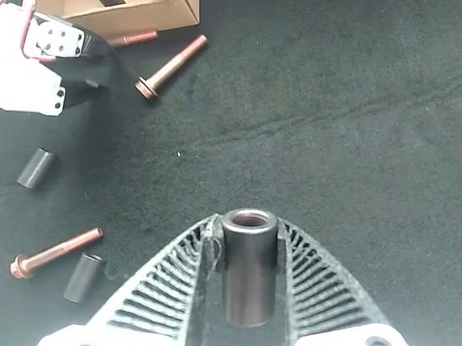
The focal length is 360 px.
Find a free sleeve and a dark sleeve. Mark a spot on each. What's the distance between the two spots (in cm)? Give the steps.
Free sleeve: at (84, 277), depth ≈ 27.0 cm
Dark sleeve: at (247, 273), depth ≈ 12.4 cm
Offset in the image plane ≈ 13.5 cm
Depth offset = 27.0 - 12.4 = 14.6 cm
Total distance = √(offset in the image plane² + depth offset²) = √(13.5² + 14.6²) = 19.9 cm
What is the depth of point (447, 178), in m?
0.254
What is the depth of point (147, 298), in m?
0.092
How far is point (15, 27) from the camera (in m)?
0.236
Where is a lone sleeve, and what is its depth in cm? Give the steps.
Location: (36, 168)
Edges: (25, 186), (48, 151)
Span in the image = √((48 - 25)² + (186 - 151)²) = 42 px
Physical span ≈ 3.4 cm
Depth = focal length × physical span / span in the image = 360 × 3.4 / 42 = 29.1 cm
